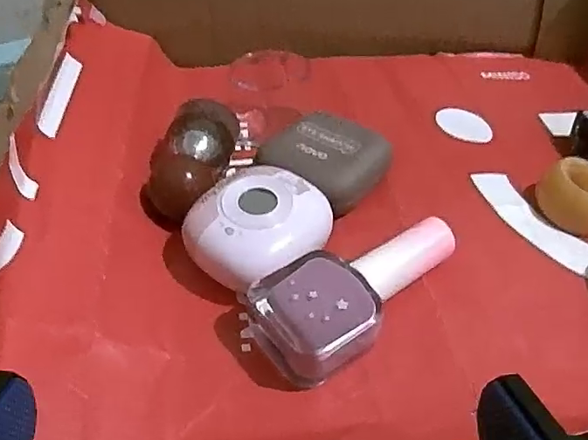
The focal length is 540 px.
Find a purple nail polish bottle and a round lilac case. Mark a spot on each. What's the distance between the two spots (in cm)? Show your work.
Purple nail polish bottle: at (320, 310), depth ≈ 16.1 cm
Round lilac case: at (256, 224), depth ≈ 18.1 cm
Difference in the image plane ≈ 3.2 cm
Depth difference = 18.1 - 16.1 = 2.0 cm
Straight-line distance = sqrt(difference in the image plane^2 + depth difference^2) = sqrt(3.2^2 + 2.0^2) = 3.8 cm
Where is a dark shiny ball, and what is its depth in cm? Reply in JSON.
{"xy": [195, 144], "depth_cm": 21.7}
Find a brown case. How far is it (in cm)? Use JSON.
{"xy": [328, 157], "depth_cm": 21.5}
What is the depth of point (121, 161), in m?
0.225
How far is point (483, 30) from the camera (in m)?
0.306
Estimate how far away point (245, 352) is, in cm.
17.3
